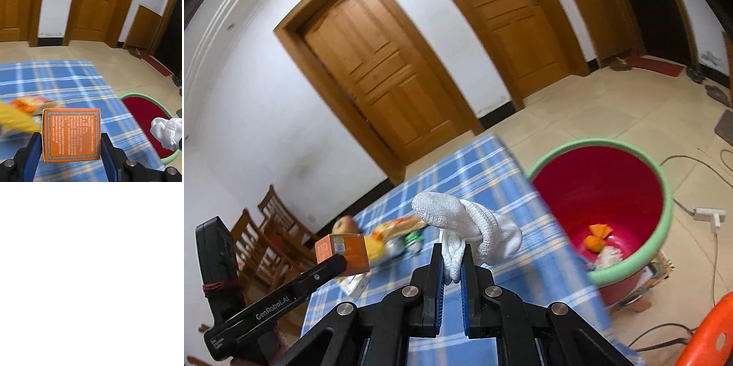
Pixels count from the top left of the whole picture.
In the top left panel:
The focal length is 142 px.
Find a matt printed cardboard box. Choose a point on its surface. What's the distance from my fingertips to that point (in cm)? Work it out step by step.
Where the fingertips would meet: at (72, 136), depth ≈ 13.1 cm
Matt printed cardboard box: at (71, 135), depth ≈ 10.7 cm
Forward = object depth - fingertip depth = 10.7 - 13.1 = -2.4 cm
Right of the fingertips ≈ 0.0 cm
Down from the fingertips ≈ -0.8 cm
Straight-line distance = sqrt(forward^2 + right^2 + down^2) = sqrt((-2.4)^2 + 0.0^2 + (-0.8)^2) = 2.5 cm
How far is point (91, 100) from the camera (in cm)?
33.5
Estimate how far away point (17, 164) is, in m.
0.08
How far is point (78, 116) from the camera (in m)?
0.11
